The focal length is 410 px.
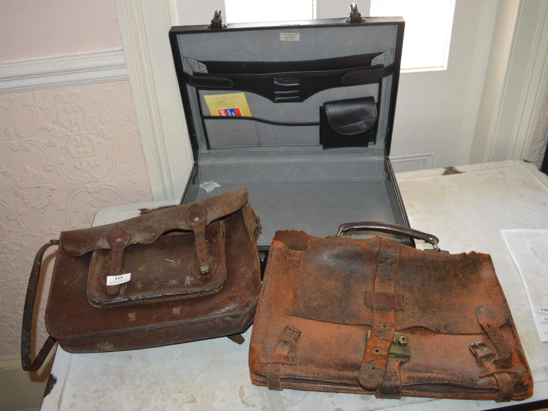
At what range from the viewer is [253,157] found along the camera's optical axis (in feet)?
4.12

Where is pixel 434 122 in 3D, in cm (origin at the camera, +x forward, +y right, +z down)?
(145, 57, -29)

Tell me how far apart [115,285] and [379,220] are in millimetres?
674

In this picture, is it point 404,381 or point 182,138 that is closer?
point 404,381

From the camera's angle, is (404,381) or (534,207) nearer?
(404,381)

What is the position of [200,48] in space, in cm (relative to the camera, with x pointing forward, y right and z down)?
(109, -19, -42)

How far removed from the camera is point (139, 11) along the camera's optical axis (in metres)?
1.08

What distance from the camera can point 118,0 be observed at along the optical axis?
1.06 meters

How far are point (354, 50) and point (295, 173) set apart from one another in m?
0.39

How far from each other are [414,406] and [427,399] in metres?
0.03

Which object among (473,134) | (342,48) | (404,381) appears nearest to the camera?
(404,381)

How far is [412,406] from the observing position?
75 centimetres

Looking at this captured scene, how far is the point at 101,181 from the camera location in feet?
4.34

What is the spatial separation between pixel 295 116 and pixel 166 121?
1.27 feet

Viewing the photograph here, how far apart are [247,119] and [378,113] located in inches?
14.9

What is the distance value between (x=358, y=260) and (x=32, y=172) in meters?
1.04

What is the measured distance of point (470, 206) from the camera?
1.19 meters

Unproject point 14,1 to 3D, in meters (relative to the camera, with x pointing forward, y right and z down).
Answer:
(1.05, -0.66, -0.51)

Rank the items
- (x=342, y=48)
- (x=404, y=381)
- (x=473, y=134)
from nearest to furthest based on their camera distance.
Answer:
(x=404, y=381) < (x=342, y=48) < (x=473, y=134)

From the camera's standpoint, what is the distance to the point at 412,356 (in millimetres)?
738

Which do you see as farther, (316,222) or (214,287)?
(316,222)

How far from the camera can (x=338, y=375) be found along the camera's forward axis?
0.71 meters

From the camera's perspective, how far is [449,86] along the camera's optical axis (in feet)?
4.55
